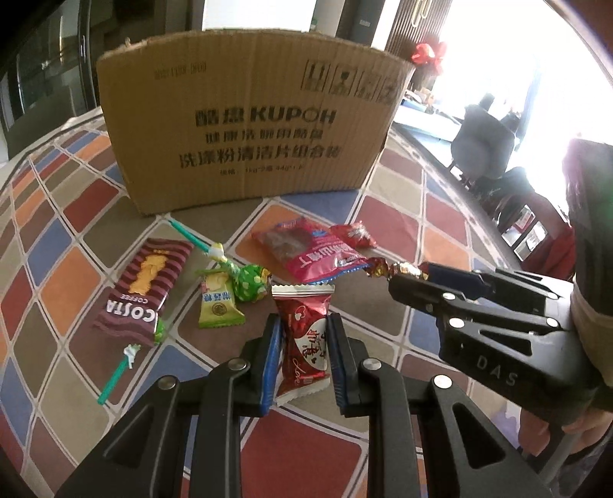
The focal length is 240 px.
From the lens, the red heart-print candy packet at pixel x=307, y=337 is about 11.0 cm away.
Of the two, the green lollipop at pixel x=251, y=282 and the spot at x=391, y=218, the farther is the spot at x=391, y=218.
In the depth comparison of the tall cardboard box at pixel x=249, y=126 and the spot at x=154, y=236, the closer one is the tall cardboard box at pixel x=249, y=126.
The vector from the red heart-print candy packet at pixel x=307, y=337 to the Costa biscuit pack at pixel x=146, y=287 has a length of 10.0 cm.
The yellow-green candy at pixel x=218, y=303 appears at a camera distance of 13.9 cm.
